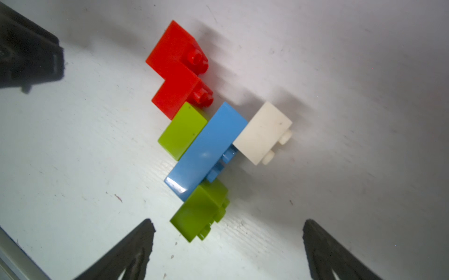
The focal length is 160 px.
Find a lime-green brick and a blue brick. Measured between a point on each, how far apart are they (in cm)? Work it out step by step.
Lime-green brick: at (189, 121), depth ≈ 10.3 cm
Blue brick: at (211, 151), depth ≈ 10.0 cm
Gap in the image plane ≈ 2.3 cm
Depth gap = 10.3 - 10.0 = 0.3 cm
Total distance = √(gap in the image plane² + depth gap²) = √(2.3² + 0.3²) = 2.3 cm
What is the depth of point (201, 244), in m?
0.13
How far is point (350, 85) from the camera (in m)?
0.11
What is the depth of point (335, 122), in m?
0.11
